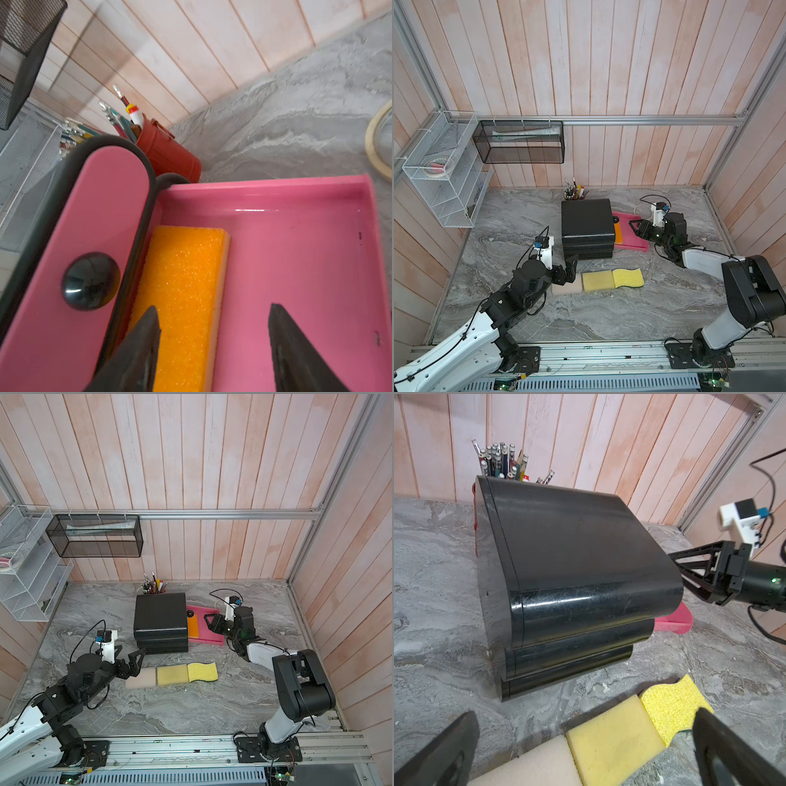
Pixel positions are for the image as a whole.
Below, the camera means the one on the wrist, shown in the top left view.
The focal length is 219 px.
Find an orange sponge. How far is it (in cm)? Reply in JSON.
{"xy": [183, 278], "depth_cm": 17.7}
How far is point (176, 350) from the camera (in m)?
0.15
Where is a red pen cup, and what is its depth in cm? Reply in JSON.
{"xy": [166, 152], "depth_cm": 32.5}
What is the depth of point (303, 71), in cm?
30.8
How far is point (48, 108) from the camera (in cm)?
65.3
